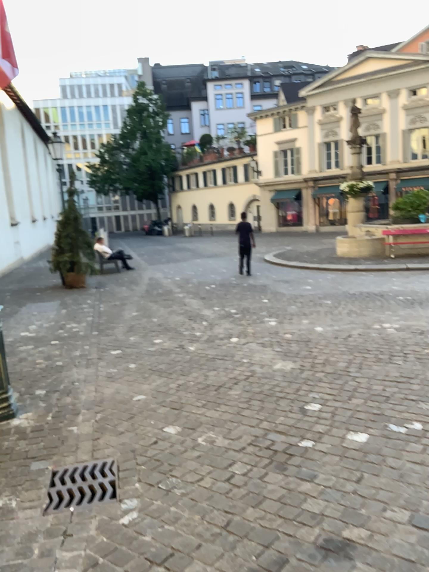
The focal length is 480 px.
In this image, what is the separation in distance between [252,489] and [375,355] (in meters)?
2.58

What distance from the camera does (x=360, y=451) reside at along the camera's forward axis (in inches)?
109

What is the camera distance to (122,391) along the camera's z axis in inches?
163

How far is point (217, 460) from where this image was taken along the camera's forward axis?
2.77m

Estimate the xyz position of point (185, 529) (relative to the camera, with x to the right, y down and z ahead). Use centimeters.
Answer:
(-13, 111, 214)

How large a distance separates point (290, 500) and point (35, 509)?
49.8 inches

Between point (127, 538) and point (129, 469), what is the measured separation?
0.66m

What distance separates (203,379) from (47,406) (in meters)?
1.32

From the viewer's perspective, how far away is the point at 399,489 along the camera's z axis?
92.5 inches

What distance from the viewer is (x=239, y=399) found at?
12.2ft

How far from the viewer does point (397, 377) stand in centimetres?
396

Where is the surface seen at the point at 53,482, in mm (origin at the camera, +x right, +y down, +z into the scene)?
(-885, 1123, 2652)

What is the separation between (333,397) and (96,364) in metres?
2.52

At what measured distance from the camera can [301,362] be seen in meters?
4.58

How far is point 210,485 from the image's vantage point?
98.6 inches

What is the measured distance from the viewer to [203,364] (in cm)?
474

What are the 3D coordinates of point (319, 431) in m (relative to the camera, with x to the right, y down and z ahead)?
(0.68, 0.97, 3.07)
